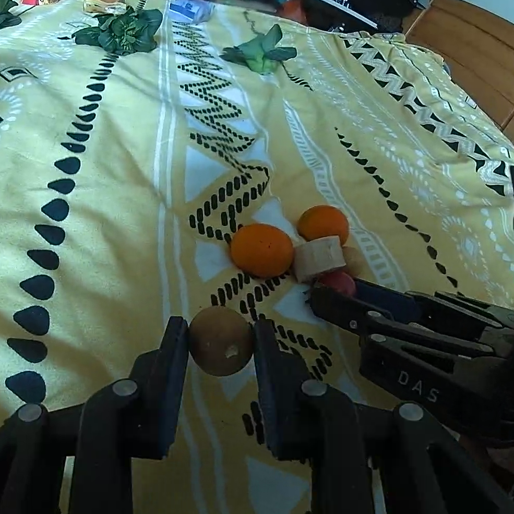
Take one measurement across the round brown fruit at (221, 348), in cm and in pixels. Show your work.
Physical size: about 2.6 cm
Endpoints: (219, 306), (223, 377)
Size in pixels = sqrt((223 - 219)^2 + (377 - 306)^2) = 71 px
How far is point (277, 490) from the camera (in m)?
0.108
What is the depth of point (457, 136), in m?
0.482
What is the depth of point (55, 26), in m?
0.388
